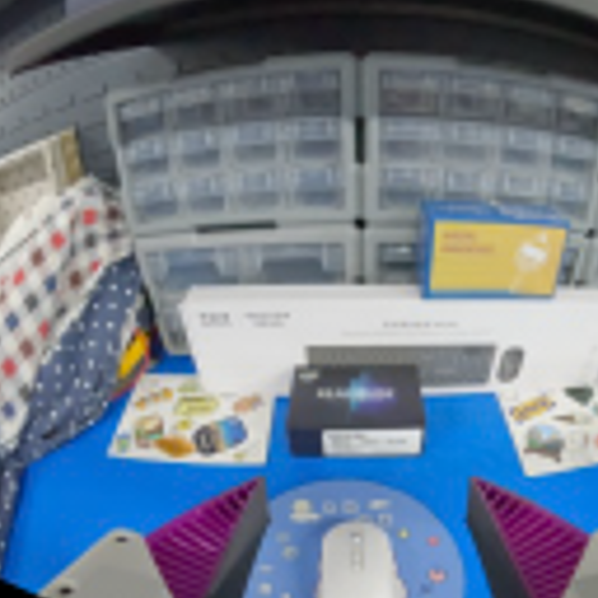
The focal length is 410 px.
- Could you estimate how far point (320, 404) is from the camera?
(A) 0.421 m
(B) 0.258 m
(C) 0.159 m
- A
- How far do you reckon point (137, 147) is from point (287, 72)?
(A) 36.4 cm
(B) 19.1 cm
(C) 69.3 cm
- B
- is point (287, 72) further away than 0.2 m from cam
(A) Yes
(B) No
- A
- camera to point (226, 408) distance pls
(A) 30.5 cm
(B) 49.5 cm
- B
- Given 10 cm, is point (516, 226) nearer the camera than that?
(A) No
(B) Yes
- A
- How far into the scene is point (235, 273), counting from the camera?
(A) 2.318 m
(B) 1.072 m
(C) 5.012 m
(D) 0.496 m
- D
